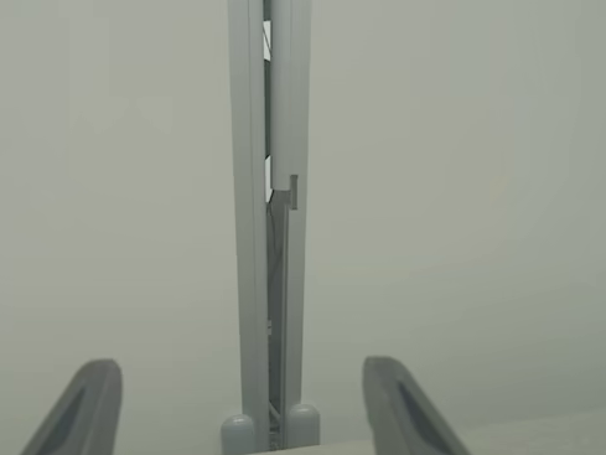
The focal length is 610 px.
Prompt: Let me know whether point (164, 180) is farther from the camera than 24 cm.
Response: yep

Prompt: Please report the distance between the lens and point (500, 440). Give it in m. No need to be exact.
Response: 0.41 m

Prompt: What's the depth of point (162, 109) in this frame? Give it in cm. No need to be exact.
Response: 57 cm

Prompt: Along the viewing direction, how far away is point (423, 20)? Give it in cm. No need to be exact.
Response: 63 cm

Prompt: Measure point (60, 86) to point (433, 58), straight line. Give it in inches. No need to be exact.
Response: 14 in

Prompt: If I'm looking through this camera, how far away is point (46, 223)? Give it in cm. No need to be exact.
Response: 57 cm

